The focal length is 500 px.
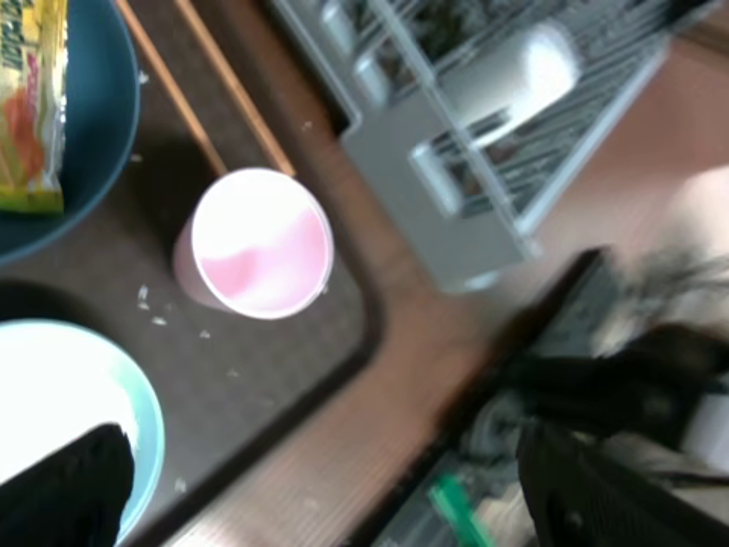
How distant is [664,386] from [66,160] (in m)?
0.384

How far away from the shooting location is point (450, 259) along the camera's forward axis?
394mm

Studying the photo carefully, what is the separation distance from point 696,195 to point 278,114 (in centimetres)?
65.3

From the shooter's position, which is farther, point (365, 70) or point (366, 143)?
point (366, 143)

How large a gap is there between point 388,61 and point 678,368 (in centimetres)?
26.7

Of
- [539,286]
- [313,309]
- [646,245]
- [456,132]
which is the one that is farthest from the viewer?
[646,245]

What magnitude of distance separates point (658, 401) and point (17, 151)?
405 millimetres

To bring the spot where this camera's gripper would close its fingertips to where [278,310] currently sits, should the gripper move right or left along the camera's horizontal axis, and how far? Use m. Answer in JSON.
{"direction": "left", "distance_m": 0.034}

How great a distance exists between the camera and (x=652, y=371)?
0.333 meters

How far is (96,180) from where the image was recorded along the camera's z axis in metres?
0.244

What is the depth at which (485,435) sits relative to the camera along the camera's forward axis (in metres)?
0.414

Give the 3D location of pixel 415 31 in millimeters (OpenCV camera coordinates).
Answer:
(44, -212, 435)

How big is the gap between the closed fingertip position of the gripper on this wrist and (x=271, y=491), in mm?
257

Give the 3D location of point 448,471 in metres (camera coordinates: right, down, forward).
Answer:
(0.065, 0.155, 0.391)

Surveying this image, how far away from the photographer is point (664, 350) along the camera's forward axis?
0.340 m

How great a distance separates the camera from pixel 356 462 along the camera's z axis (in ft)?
1.186

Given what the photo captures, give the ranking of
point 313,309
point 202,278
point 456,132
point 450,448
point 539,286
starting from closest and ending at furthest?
point 202,278
point 456,132
point 313,309
point 450,448
point 539,286

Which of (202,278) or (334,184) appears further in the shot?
(334,184)

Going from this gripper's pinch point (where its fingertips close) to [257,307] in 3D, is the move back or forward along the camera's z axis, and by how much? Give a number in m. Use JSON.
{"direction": "forward", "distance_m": 0.159}

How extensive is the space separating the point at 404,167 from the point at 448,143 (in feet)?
0.137

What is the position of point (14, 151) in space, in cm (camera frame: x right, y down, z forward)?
(-18.3, -6.4, 24.2)

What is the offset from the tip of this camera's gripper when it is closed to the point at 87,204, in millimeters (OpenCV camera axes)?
(-128, -68, 137)

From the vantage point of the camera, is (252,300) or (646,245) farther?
(646,245)

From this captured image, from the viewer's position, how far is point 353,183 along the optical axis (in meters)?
0.388

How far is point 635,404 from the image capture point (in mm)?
339

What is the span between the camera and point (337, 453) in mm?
353

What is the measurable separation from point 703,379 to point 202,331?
311 millimetres
